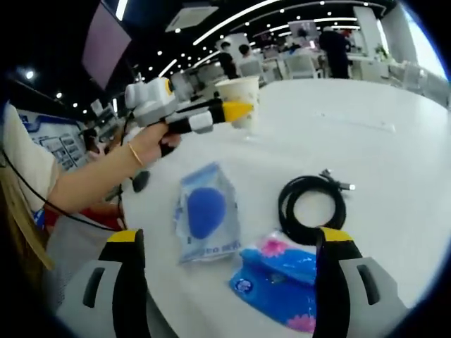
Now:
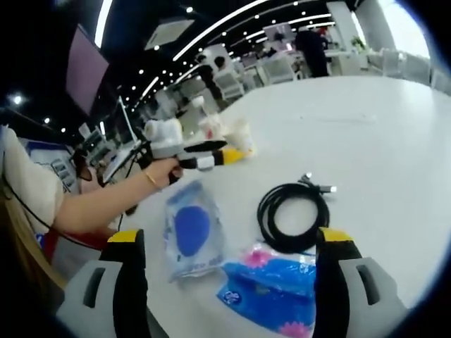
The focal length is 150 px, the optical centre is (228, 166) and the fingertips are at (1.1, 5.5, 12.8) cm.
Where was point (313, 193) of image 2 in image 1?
[332, 188]
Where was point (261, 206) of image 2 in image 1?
[281, 195]
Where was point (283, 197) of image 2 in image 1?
[303, 189]
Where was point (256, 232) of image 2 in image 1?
[274, 220]
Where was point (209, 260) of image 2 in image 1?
[223, 245]
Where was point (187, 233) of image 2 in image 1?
[200, 215]
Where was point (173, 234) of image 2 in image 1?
[185, 215]
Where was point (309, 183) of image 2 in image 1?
[329, 178]
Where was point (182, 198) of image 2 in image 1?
[198, 179]
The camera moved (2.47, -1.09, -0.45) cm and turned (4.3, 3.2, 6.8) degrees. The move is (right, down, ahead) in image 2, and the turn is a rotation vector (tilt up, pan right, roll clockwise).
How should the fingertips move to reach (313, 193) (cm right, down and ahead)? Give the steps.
In image 1: (332, 188)
Lens distortion: too large to triangulate
Estimated depth ≈ 19.6 cm
Right of the camera ≈ 12.6 cm
Down from the camera ≈ 4.1 cm
Offset = (right, down, depth) - fingertips = (12.6, 4.1, 19.6) - (1.1, 5.5, 12.8) = (11.5, -1.4, 6.8) cm
Would closing now pinch that exact spot? no
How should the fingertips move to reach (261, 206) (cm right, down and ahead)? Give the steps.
In image 1: (281, 195)
Lens distortion: too large to triangulate
Estimated depth ≈ 22.6 cm
Right of the camera ≈ 5.2 cm
Down from the camera ≈ 6.4 cm
Offset = (right, down, depth) - fingertips = (5.2, 6.4, 22.6) - (1.1, 5.5, 12.8) = (4.1, 0.9, 9.8) cm
Would closing now pinch that exact spot? no
